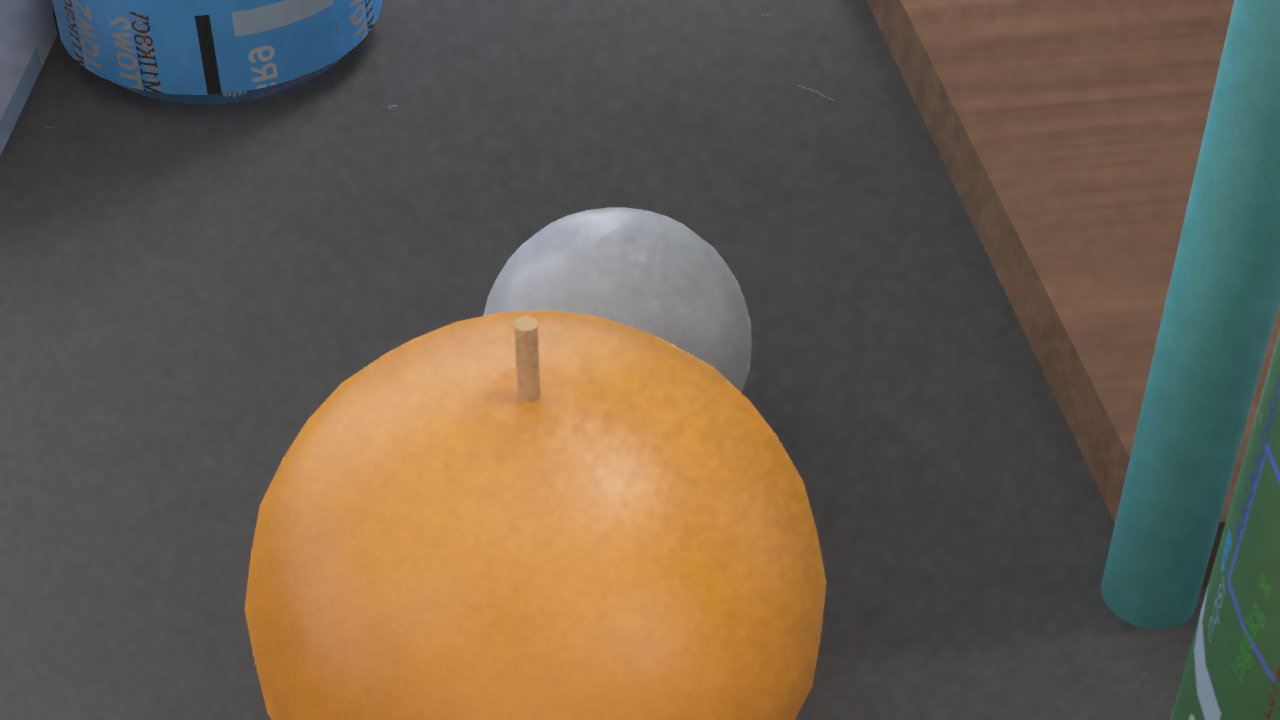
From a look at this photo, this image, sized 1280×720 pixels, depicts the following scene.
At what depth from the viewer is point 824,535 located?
0.944ft

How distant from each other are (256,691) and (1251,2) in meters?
0.153

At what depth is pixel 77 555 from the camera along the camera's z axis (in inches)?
11.19

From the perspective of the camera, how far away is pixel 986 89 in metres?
0.354

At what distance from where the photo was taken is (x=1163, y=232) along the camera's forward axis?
0.322 meters

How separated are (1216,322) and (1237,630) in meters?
0.060

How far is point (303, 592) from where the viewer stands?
213 mm

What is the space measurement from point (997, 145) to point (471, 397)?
15.4cm

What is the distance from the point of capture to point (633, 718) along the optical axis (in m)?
0.206

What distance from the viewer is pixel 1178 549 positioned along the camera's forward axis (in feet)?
0.866

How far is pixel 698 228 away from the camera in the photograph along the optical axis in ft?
1.130

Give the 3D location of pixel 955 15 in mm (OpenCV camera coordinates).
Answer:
(60, -65, 374)

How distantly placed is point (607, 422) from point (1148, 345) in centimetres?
11.9

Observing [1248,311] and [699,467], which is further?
[1248,311]

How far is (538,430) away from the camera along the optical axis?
0.212 metres

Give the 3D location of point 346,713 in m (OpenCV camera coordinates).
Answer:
(-0.031, 0.038, 0.210)

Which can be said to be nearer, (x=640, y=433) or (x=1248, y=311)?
(x=640, y=433)

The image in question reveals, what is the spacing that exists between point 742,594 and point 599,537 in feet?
0.058

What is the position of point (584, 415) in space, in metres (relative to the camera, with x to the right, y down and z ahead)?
(-0.006, 0.006, 0.214)
